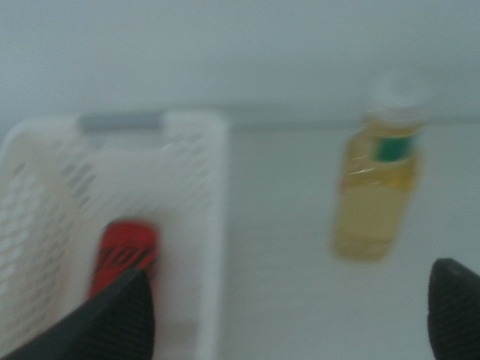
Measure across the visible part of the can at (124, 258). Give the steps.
Actual size ≈ 5.7 cm
Opposite edges: (97, 257), (156, 260)
Apparent size = sqrt((156 - 97)^2 + (260 - 257)^2) = 59 px
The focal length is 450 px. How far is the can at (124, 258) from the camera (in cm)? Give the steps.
Depth = focal length * actual size / apparent size = 450 * 5.7 / 59 = 43.5 cm
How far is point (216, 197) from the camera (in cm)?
36.9
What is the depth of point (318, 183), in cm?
52.6
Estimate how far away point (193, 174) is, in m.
0.429
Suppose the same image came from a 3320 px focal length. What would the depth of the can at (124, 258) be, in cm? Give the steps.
Depth = focal length * actual size / apparent size = 3320 * 5.7 / 59 = 320.7 cm
